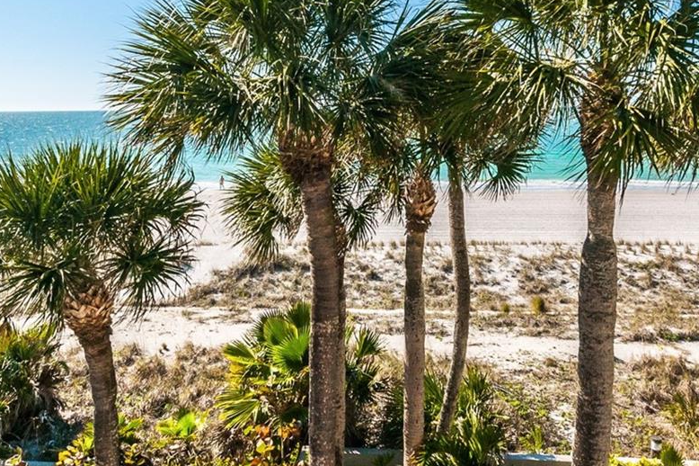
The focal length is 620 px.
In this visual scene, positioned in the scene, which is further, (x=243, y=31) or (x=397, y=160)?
(x=397, y=160)

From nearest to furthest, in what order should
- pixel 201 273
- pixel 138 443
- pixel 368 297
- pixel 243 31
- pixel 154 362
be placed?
pixel 243 31
pixel 138 443
pixel 154 362
pixel 368 297
pixel 201 273

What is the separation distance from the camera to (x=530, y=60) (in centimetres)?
450

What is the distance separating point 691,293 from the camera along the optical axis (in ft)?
69.3

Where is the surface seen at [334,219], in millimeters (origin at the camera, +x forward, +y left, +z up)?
(6084, 144, 162)

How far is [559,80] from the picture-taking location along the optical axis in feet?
14.2

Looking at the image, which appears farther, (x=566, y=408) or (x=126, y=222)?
(x=566, y=408)

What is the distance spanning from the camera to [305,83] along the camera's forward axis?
5.03m

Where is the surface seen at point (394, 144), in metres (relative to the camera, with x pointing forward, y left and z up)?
(5.69, -0.42, 0.84)

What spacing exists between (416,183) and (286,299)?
1496cm

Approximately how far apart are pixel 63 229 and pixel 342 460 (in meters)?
3.78

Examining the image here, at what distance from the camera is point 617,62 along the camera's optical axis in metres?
4.26

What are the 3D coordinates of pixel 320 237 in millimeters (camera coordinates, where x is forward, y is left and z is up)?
(5870, 272, -2)

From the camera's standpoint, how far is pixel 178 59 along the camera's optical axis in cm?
523

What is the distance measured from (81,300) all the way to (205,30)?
2566mm

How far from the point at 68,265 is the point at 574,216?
124 feet

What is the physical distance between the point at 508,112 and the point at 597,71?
72 cm

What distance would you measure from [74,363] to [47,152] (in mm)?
11682

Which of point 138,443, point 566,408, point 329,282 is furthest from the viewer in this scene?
point 566,408

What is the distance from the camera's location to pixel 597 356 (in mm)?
4988

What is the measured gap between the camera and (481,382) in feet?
33.0

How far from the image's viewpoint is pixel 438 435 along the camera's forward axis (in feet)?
24.6

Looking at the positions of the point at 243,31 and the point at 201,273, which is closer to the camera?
the point at 243,31
